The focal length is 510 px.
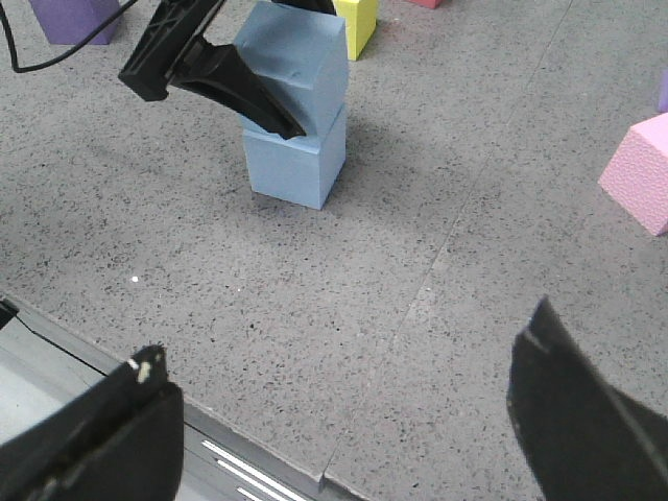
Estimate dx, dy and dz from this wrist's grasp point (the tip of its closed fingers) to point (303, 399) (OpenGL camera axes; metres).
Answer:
(-0.020, -0.065, -0.193)

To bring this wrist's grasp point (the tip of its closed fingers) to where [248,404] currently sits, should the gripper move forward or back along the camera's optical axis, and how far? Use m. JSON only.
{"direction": "forward", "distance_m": 0.191}

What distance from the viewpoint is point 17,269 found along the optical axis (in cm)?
36.4

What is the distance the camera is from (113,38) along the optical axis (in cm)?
53.1

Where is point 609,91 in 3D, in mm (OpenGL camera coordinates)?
(258, 136, -481)

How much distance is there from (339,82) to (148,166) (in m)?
0.180

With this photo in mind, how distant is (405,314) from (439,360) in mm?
37

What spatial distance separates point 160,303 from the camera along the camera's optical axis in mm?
348

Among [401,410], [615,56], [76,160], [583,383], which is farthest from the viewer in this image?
[615,56]

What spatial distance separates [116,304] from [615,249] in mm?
352

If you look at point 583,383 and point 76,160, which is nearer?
point 583,383

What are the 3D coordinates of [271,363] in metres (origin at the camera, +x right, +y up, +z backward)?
(-0.037, -0.078, -0.322)

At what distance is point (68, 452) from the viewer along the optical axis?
0.075 metres

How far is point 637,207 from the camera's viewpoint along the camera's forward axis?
38.5 centimetres

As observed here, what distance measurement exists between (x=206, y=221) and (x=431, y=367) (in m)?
0.195

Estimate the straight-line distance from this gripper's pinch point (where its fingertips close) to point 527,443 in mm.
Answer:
40

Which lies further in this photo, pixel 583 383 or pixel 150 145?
pixel 150 145

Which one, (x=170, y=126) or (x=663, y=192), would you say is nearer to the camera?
(x=663, y=192)

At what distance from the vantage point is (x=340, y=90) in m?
0.353

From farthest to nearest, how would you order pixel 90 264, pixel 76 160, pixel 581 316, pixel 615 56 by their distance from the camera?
pixel 615 56 > pixel 76 160 > pixel 90 264 > pixel 581 316

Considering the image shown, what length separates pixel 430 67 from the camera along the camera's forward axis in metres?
0.503

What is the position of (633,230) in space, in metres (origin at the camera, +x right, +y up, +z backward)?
(0.224, 0.006, -0.384)

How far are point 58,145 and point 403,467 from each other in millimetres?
372

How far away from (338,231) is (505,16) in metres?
0.342

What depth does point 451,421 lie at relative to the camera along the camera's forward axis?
0.990 ft

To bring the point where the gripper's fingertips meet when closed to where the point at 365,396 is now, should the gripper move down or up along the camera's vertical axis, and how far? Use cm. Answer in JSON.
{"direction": "down", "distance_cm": 6.3}

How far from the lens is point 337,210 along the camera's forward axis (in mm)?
396
